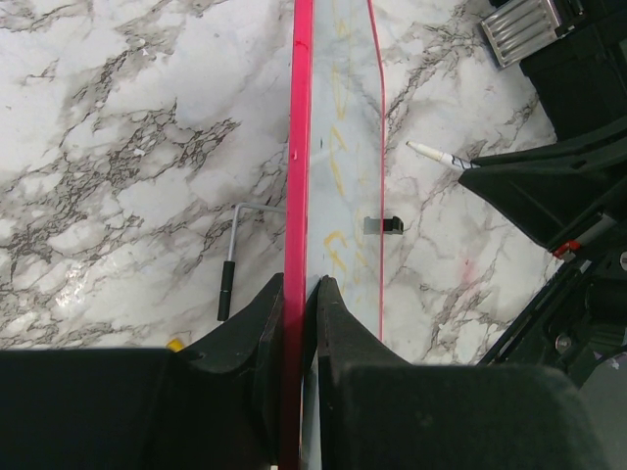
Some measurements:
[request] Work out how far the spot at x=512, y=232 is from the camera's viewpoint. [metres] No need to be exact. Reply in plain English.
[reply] Around 0.49 meters.
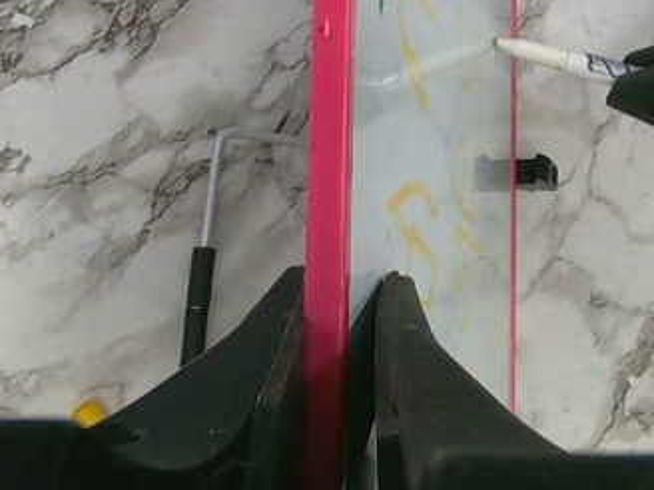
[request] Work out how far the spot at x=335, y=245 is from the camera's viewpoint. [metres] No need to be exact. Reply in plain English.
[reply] Around 0.12 meters.
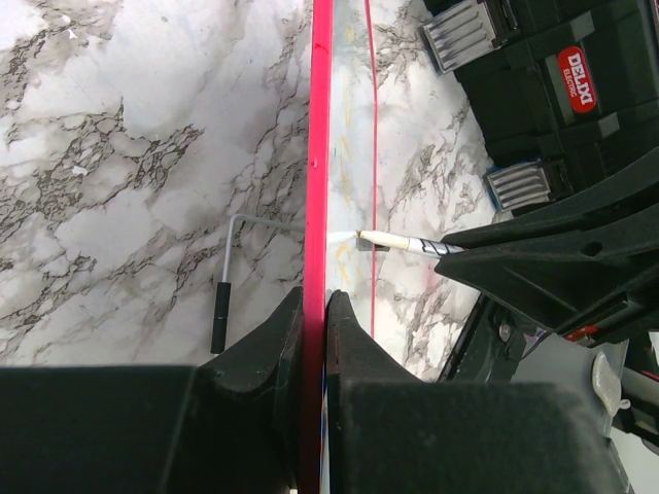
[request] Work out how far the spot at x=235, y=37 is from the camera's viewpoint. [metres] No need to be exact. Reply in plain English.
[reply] Around 0.33 meters.
